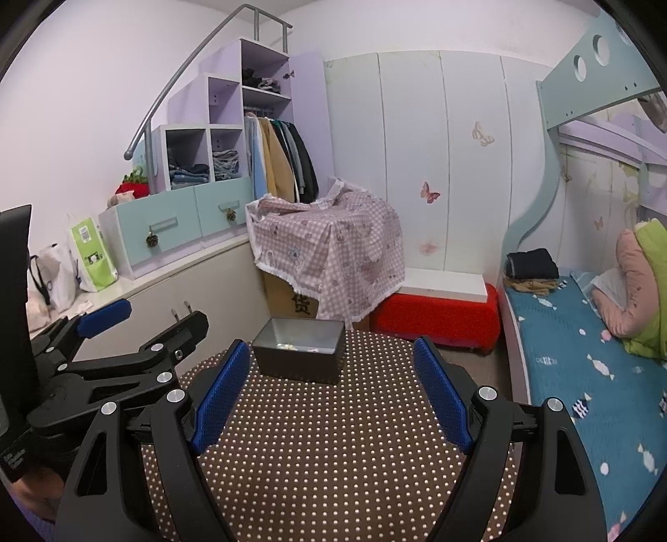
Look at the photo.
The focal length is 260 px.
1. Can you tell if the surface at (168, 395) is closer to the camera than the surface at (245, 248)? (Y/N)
Y
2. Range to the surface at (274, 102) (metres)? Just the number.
1.445
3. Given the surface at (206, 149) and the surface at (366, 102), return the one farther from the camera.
surface at (366, 102)
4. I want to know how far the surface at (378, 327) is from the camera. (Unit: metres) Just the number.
1.536
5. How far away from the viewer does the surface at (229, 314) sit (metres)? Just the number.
1.129
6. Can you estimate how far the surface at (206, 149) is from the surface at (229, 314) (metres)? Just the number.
0.795
